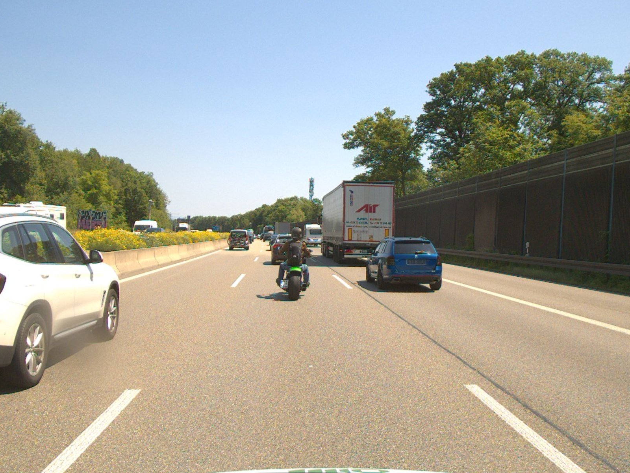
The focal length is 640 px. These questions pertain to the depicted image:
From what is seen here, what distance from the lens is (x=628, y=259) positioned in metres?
21.8

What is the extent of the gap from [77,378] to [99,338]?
5.87 feet

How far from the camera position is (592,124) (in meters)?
76.6

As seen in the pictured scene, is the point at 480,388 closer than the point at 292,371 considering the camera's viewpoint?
Yes

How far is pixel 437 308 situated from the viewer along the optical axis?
538 inches

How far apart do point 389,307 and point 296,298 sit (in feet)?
6.97

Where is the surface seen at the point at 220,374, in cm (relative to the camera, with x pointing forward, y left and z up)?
(708, 105, -146)

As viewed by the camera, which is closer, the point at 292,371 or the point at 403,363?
the point at 292,371

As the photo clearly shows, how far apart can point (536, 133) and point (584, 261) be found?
190ft

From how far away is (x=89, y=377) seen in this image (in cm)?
671

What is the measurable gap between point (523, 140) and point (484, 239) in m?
40.5

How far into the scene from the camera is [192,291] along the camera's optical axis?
56.1ft

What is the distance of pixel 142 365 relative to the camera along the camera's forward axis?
742 centimetres

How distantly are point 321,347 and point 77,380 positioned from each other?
11.0 feet

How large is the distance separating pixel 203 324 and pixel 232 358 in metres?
2.97

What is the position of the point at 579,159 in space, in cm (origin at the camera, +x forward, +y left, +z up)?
(2590, -1069, 296)

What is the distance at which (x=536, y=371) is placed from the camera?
24.3 feet

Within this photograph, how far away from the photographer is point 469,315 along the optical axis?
1246cm

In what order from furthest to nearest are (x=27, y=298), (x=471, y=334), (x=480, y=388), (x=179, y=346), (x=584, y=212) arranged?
(x=584, y=212) → (x=471, y=334) → (x=179, y=346) → (x=480, y=388) → (x=27, y=298)

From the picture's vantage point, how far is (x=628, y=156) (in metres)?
22.2

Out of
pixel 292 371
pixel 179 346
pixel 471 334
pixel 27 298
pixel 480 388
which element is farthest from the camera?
pixel 471 334

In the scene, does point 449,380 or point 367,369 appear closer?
point 449,380

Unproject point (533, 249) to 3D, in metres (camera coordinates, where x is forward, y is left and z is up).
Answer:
(29.89, -10.20, -0.60)
